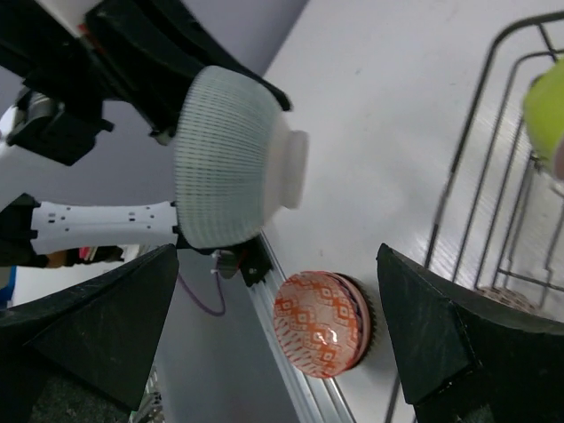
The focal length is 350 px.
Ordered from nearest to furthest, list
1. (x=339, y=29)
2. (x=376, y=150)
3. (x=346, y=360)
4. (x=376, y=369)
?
(x=346, y=360) → (x=376, y=369) → (x=376, y=150) → (x=339, y=29)

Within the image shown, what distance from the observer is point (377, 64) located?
49.8cm

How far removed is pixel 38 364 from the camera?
70 mm

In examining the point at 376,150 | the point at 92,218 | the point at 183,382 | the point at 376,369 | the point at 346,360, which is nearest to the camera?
the point at 346,360

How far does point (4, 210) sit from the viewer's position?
1.529 ft

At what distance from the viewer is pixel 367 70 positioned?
512 mm

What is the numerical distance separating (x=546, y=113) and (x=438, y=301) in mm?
217

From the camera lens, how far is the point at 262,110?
189 mm

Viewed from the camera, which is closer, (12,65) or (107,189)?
(12,65)

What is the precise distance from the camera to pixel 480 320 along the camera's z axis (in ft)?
0.232

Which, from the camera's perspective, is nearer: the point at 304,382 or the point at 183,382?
the point at 304,382

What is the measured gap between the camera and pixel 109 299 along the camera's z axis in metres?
0.096

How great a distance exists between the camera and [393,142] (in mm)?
458

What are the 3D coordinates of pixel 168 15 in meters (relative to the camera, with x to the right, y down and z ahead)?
(-0.073, -0.126, 0.223)

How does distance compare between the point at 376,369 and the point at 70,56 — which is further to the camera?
the point at 376,369

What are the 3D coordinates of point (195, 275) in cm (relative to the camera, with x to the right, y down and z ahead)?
(-19.6, 14.6, 79.9)

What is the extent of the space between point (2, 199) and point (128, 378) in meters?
0.391

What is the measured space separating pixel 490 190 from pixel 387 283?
0.956 ft

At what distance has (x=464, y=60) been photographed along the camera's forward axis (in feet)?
1.311

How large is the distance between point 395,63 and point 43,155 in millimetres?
437

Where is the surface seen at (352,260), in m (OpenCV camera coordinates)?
(0.096, 0.068, 0.478)

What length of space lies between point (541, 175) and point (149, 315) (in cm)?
36.2

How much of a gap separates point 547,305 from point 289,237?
0.361 meters
